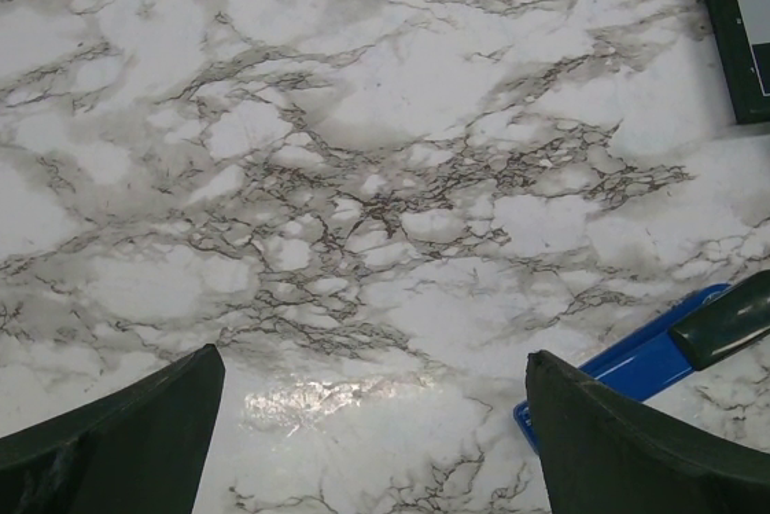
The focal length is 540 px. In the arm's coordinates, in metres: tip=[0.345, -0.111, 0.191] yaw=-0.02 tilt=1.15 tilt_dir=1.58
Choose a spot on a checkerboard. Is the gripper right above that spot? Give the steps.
Checkerboard: at (767, 3)
Where the gripper would land: (403, 408)
Offset right in the image ≈ 0.232 m
Offset up in the image ≈ 0.245 m
Image right, in the arm's axes = (cos(yaw), sin(yaw)) = (cos(-0.02), sin(-0.02)) = (1.000, -0.020)
Image up, in the arm's axes = (-sin(yaw), cos(yaw)) = (0.020, 1.000)
Move = offset right · image right + offset up · image up = 0.232 · (1.000, -0.020) + 0.245 · (0.020, 1.000) = (0.237, 0.240) m
New position = tip + move = (0.345, -0.111) + (0.237, 0.240) = (0.582, 0.129) m
Distance to move = √(0.237² + 0.240²) = 0.337 m
Lined up (within 0.02 m)? 0.337 ≥ 0.02, so no
